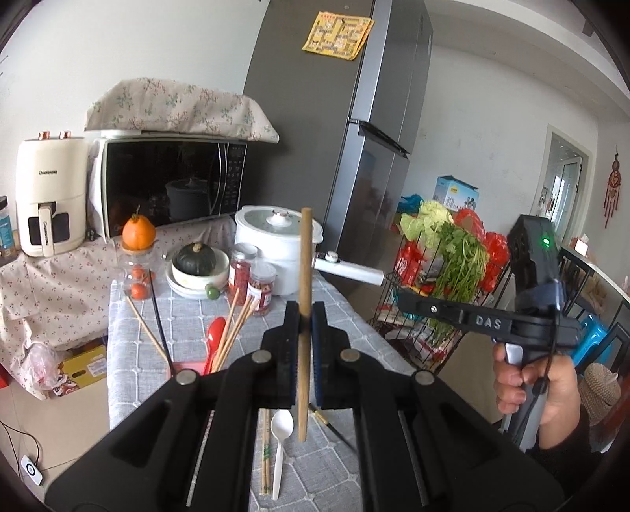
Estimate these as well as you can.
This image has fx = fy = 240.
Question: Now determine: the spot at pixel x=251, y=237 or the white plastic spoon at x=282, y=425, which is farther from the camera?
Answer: spot at pixel x=251, y=237

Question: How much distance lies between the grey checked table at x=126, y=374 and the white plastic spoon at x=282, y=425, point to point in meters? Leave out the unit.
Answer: 0.284

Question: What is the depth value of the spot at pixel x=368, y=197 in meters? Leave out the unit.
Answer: 0.906

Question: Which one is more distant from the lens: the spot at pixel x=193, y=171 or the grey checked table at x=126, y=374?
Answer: spot at pixel x=193, y=171

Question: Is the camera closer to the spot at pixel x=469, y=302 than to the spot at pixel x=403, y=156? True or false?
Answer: True.

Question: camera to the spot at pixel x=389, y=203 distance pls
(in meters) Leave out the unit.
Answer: 1.263

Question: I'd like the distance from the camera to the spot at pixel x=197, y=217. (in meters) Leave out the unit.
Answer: 0.685

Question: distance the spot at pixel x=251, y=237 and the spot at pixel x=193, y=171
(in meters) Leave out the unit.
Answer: 0.268

